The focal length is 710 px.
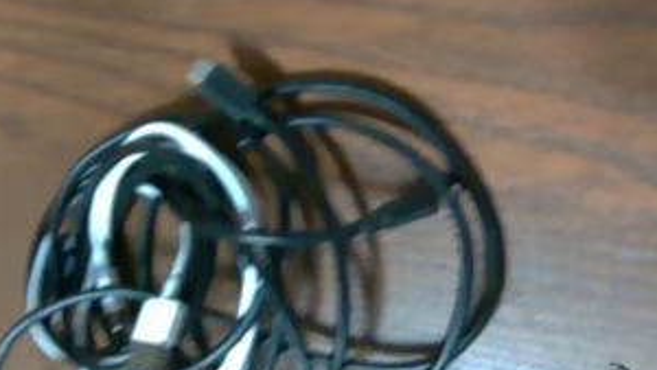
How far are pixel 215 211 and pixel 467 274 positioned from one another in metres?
0.089

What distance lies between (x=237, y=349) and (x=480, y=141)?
0.347 feet

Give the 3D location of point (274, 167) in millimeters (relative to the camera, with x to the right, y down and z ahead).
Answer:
(-19, -6, 251)

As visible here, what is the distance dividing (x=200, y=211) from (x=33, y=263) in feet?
0.257

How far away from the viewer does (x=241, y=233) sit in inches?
9.11

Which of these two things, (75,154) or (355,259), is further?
(75,154)

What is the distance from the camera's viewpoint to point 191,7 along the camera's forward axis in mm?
268

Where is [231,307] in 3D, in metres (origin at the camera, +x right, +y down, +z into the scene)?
(-0.036, 0.045, 0.261)

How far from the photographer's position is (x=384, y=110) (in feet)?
0.770

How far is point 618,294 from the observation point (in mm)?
202

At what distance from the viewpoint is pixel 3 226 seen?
0.315 meters

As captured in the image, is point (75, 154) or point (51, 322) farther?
point (75, 154)

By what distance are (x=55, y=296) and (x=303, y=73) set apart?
0.424 ft

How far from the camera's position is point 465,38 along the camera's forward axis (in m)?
0.222

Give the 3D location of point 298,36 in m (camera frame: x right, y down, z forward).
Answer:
(-0.010, -0.051, 0.248)

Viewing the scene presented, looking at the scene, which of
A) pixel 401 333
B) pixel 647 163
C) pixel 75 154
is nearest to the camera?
pixel 647 163

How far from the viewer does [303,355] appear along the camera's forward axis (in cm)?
23.0

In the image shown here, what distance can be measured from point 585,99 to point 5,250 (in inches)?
9.82

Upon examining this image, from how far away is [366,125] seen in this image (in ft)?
0.761

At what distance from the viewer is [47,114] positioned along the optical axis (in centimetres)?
30.2

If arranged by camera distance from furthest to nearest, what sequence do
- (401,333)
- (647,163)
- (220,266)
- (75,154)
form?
(75,154) > (220,266) > (401,333) > (647,163)

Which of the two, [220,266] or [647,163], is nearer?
[647,163]

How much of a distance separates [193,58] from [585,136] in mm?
143
